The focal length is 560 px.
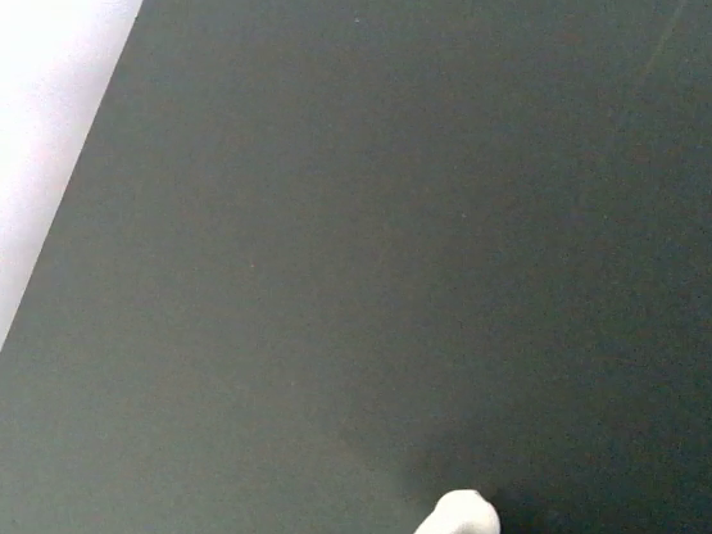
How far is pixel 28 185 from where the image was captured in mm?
302

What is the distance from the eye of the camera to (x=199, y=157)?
0.21m

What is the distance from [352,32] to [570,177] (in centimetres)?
9.0

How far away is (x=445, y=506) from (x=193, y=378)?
0.340ft

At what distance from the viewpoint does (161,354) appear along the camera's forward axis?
19.9 centimetres

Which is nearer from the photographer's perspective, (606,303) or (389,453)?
(606,303)

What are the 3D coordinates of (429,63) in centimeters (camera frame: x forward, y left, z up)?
(15.0, -2.0, 5.5)

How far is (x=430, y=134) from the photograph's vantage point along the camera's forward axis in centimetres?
14.4

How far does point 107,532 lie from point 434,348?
148mm

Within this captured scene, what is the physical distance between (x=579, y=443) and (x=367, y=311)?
59 millimetres

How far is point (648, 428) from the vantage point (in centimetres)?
9.9

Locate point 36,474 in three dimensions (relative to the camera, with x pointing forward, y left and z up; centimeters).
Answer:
(23.9, 14.1, -9.1)

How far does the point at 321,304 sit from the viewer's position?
0.508ft

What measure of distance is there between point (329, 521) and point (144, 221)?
0.15 metres

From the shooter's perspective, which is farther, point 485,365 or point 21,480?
point 21,480

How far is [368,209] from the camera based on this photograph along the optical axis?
0.498 ft

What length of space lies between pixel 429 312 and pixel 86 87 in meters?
0.26

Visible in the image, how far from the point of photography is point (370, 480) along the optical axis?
132 millimetres

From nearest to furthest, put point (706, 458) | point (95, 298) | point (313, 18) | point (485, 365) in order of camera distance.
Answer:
point (706, 458) < point (485, 365) < point (313, 18) < point (95, 298)

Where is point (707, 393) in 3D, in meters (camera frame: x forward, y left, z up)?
(0.095, -0.060, -0.021)

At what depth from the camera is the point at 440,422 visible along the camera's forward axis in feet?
0.41

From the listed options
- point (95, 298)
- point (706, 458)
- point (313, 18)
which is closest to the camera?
point (706, 458)

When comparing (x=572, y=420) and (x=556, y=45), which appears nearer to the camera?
(x=572, y=420)
